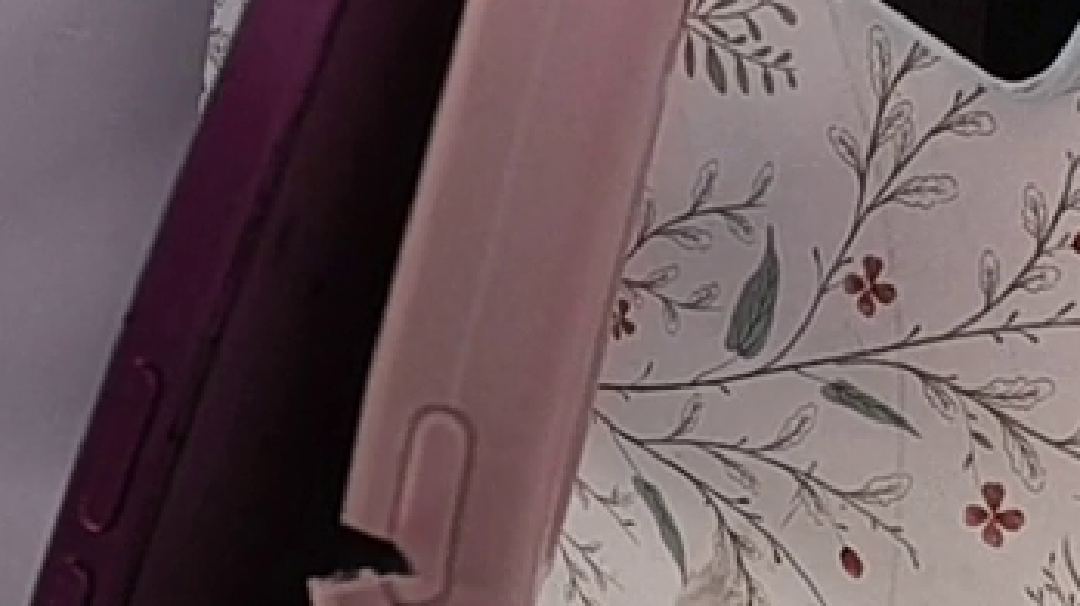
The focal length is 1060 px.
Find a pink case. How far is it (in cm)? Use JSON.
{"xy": [487, 363], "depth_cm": 6.0}
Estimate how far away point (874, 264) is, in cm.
23.5
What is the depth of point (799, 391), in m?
0.250
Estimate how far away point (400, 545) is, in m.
0.058
